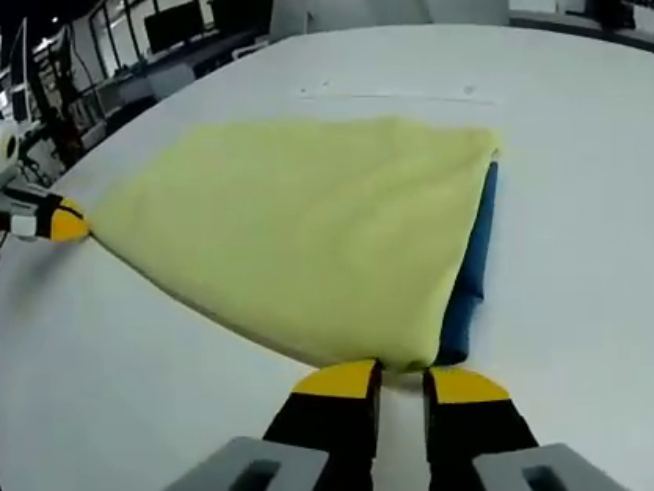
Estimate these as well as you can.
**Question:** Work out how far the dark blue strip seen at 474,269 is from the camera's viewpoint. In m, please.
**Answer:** 0.141 metres

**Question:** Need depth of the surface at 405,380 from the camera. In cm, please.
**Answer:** 12.0 centimetres

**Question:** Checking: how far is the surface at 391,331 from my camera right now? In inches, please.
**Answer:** 5.0 inches

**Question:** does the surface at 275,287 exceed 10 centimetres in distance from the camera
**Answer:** Yes

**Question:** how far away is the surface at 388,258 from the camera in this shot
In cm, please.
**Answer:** 15.7 centimetres

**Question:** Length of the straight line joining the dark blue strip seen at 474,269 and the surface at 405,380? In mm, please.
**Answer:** 60 millimetres

